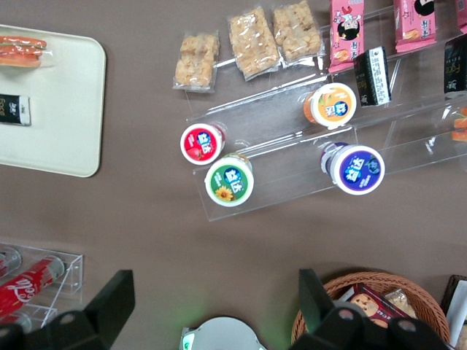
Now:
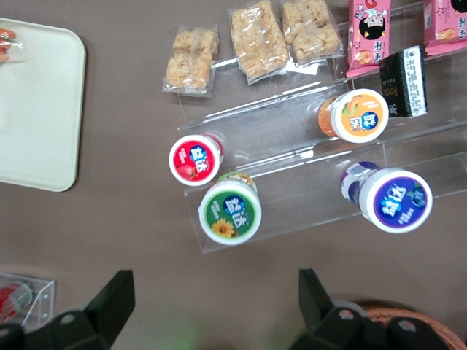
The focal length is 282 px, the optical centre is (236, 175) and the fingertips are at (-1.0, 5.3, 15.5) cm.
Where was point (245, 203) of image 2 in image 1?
[240, 173]
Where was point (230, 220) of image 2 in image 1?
[229, 187]
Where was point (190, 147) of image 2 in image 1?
[197, 133]
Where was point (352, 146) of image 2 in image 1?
[327, 129]
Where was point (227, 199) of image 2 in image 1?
[226, 171]
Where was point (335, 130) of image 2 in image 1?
[314, 116]
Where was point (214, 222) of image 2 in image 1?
[217, 188]
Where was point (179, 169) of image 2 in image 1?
[189, 151]
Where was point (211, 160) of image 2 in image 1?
[215, 144]
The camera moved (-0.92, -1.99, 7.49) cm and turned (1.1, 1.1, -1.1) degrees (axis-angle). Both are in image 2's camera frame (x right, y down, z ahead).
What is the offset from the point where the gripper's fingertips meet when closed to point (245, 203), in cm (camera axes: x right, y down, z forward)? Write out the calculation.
Same point in image 1: (240, 173)
Lens distortion: small
Without the rotation = (240, 173) rotated by (-1.1, -1.1, 1.1) degrees = (235, 178)
Disparity in y = 178 − 203 = -25 px
Pixels from centre = 178 − 175 = 3 px
Depth = (focal length × move down − pixels from centre × move ahead) / disparity = (282 × (-1.99) − 3 × 7.49) / (-25) = (-561.18 − 22.47) / (-25) = -583.65 / (-25) = 23.3 cm
Right of the camera = (x − centre x) × depth / focal length = (245 − 236) × 23.3 / 282 = 0.7 cm
Down from the camera = (y − centre y) × depth / focal length = (203 − 175) × 23.3 / 282 = 2.3 cm
Offset = (right, down, depth) − fingertips = (0.7, 2.3, 23.3) − (-1.0, 5.3, 15.5) = (1.7, -3.0, 7.8) cm
Is that point where the fingertips would close? no
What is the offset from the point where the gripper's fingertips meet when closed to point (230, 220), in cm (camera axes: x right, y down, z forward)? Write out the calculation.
Same point in image 1: (229, 187)
Lens distortion: small
Without the rotation = (229, 187) rotated by (-1.1, -1.1, 1.1) degrees = (223, 192)
Disparity in y = 192 − 220 = -28 px
Pixels from centre = 192 − 175 = 17 px
Depth = (focal length × move down − pixels from centre × move ahead) / disparity = (282 × (-1.99) − 17 × 7.49) / (-28) = (-561.18 − 127.33) / (-28) = -688.51 / (-28) = 24.6 cm
Right of the camera = (x − centre x) × depth / focal length = (230 − 236) × 24.6 / 282 = -0.5 cm
Down from the camera = (y − centre y) × depth / focal length = (220 − 175) × 24.6 / 282 = 3.9 cm
Offset = (right, down, depth) − fingertips = (-0.5, 3.9, 24.6) − (-1.0, 5.3, 15.5) = (0.5, -1.4, 9.1) cm
Is that point where the fingertips would close? no
